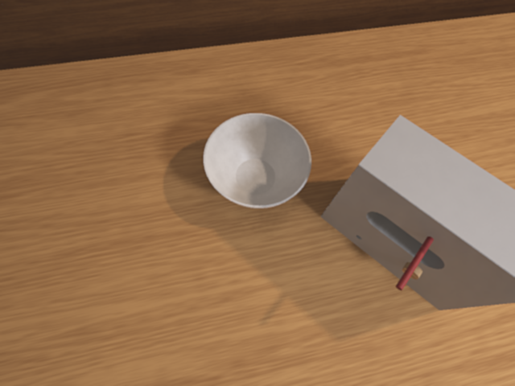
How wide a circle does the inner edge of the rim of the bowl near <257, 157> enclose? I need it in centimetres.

10 cm

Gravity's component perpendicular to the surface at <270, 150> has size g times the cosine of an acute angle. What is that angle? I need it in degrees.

47 deg

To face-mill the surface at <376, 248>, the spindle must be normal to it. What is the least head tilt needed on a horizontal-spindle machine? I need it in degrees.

0 deg

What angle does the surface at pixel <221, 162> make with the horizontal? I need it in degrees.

51 deg

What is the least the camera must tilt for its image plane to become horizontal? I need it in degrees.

24 deg

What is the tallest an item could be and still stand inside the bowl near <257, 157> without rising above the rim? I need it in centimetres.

4 cm

